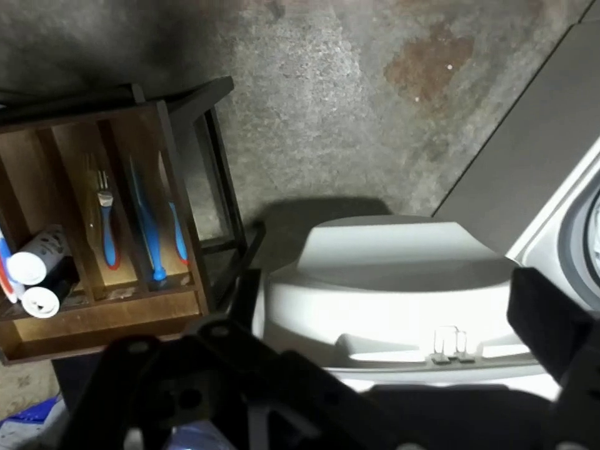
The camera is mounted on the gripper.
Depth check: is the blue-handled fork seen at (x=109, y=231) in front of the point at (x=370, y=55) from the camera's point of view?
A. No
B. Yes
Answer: B. Yes
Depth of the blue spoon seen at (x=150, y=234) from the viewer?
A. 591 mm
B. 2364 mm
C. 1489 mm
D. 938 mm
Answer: A. 591 mm
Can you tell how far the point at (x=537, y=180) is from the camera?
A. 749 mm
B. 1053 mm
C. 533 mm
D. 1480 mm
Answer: B. 1053 mm
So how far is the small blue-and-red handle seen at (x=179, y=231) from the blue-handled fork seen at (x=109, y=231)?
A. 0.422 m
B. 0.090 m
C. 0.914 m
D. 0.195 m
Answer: B. 0.090 m
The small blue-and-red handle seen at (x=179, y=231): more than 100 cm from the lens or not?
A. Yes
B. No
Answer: B. No
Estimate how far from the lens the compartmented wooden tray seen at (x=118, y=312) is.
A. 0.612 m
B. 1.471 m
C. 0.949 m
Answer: A. 0.612 m
